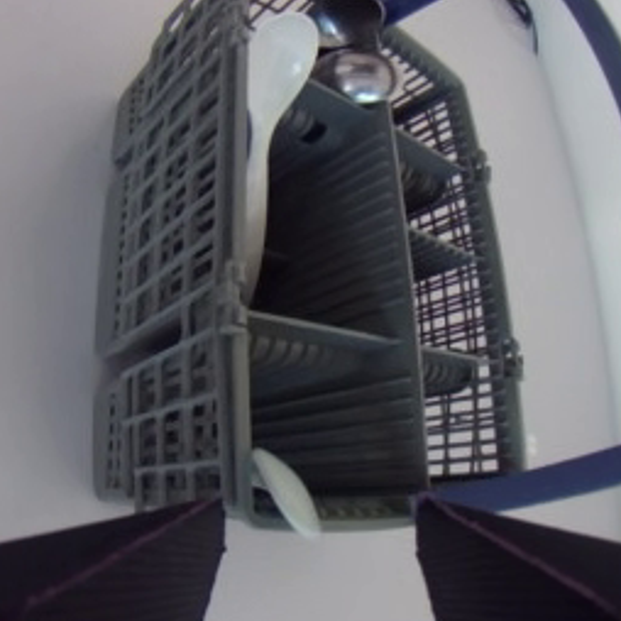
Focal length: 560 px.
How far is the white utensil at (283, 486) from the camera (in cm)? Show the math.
True span ≈ 2.6 cm
Opposite edges: (254, 449), (318, 532)
Apparent span = √((318 - 254)² + (532 - 449)²) = 105 px
Distance = focal length × true span / apparent span = 560 × 2.6 / 105 = 13.9 cm
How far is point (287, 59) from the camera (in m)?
0.174
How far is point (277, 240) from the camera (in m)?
0.249
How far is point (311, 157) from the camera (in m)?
0.235
